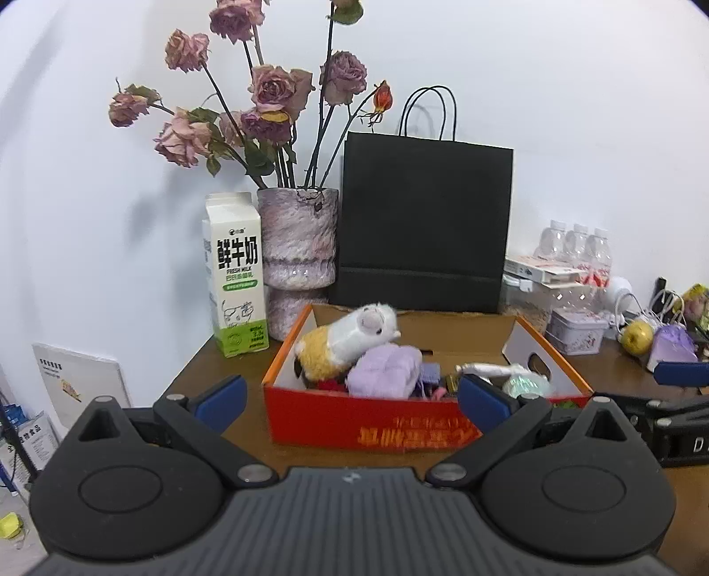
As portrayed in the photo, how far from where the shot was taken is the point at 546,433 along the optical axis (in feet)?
0.264

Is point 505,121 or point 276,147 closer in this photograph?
point 276,147

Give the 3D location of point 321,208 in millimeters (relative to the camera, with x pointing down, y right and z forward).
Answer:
(-123, -44, 456)

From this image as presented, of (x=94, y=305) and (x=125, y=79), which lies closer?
(x=125, y=79)

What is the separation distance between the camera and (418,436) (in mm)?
281

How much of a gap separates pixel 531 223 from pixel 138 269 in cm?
80.9

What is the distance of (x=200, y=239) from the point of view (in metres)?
0.579

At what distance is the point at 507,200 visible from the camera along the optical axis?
0.433 meters

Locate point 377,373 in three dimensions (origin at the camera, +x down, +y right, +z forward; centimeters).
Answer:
(6.9, 2.2, 28.7)

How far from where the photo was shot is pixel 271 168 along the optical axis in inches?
17.19

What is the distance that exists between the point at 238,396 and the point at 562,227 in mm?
624

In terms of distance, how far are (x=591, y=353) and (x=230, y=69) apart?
0.852 metres

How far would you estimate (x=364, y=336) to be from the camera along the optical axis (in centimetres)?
34.1

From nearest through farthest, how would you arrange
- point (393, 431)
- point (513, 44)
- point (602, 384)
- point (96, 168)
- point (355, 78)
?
1. point (393, 431)
2. point (355, 78)
3. point (602, 384)
4. point (513, 44)
5. point (96, 168)

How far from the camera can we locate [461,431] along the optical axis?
0.277 m

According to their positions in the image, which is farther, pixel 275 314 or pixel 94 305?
pixel 94 305

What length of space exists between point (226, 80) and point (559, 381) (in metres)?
0.710

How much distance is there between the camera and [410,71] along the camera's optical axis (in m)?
0.485

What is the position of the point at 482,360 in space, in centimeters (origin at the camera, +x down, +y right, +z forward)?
(10.1, 20.1, 48.1)

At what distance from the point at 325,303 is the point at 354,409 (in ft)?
0.834

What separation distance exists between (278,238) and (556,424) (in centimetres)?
42.5

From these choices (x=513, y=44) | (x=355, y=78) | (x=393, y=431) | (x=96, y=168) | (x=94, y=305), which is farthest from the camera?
(x=94, y=305)

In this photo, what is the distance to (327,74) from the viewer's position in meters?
0.332
